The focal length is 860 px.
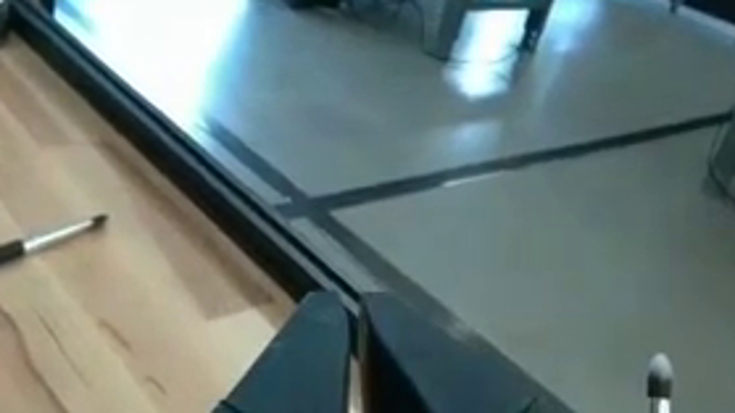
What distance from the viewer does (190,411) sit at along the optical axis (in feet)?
1.098

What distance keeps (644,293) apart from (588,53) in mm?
1943

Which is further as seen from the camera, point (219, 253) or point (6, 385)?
point (219, 253)

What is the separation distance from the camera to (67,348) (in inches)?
13.63

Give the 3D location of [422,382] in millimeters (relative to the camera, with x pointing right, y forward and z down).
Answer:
(5, 80, 16)

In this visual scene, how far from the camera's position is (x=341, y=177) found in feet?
7.751

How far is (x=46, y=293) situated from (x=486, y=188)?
2209mm

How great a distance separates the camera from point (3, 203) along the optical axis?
1.388 feet

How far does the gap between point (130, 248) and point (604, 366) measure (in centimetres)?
165.7

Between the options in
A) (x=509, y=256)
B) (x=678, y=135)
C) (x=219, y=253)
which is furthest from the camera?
(x=678, y=135)

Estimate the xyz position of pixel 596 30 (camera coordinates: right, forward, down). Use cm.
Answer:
(110.9, 430.6, -86.8)

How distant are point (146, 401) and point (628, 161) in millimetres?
2778

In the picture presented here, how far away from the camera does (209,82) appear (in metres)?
2.693

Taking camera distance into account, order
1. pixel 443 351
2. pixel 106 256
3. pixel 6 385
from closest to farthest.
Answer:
pixel 443 351, pixel 6 385, pixel 106 256

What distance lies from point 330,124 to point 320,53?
60.9cm

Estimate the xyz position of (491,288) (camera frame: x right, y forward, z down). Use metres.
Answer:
(0.286, 2.076, 0.192)

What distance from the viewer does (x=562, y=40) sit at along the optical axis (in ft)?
13.084

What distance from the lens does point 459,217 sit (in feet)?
7.646

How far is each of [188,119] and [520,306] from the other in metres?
1.073

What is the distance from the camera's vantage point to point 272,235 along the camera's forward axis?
1.398ft

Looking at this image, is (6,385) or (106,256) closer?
(6,385)

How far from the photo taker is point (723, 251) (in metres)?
2.543
